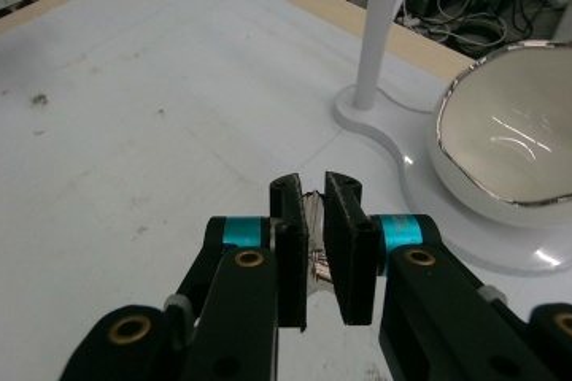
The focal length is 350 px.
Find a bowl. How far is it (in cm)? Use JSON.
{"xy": [520, 135], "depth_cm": 29.1}
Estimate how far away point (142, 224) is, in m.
0.312
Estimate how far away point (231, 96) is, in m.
0.391
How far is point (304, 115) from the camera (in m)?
0.368
